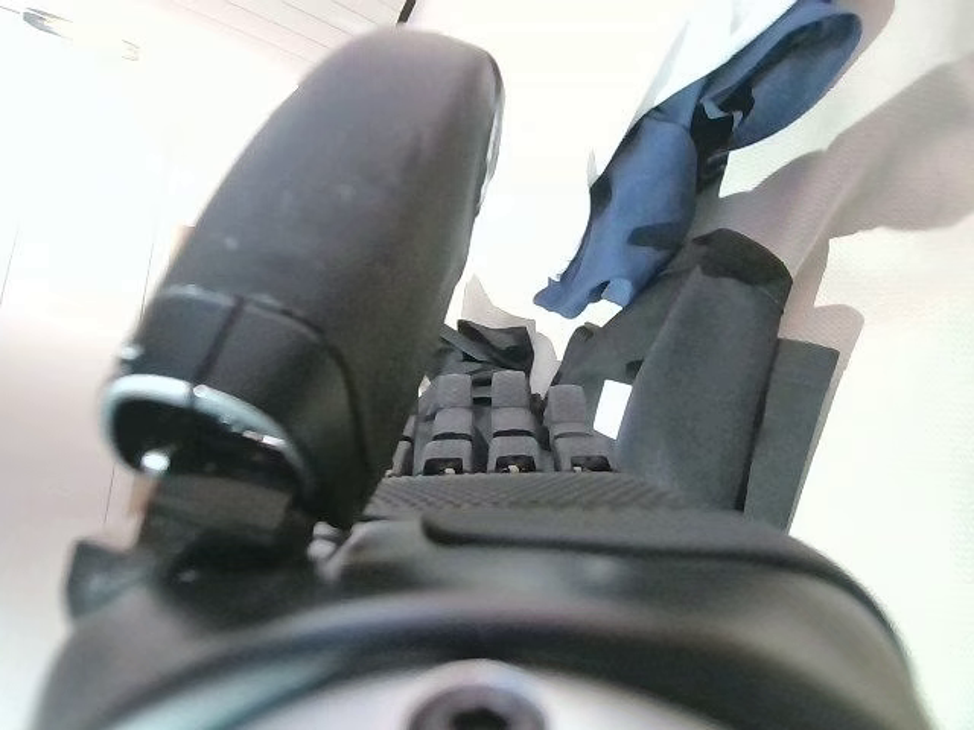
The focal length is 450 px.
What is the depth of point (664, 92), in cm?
29.5
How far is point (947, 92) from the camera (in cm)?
24.1
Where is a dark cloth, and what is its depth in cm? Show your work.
Pixel: (674, 151)
Opposite edges: (647, 114), (715, 177)
Size in the image = sqrt((715 - 647)^2 + (177 - 114)^2) = 93 px
Real size: about 6.1 cm
Distance = focal length * real size / size in the image = 450 * 6.1 / 93 = 29.5 cm
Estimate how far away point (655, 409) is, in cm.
23.7
